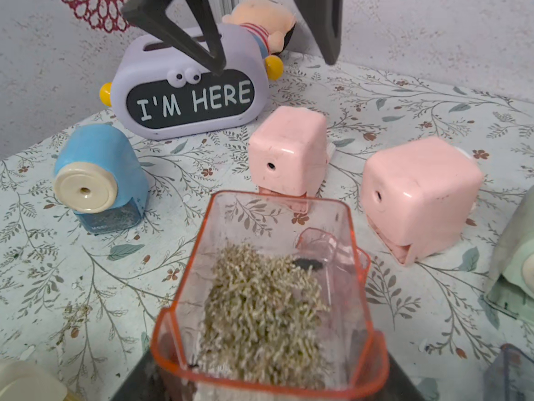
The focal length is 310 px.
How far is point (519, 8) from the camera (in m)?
0.401
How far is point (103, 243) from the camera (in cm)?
29.9
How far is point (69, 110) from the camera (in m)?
0.538
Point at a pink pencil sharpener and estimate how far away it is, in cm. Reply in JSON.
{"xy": [422, 178], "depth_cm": 20.8}
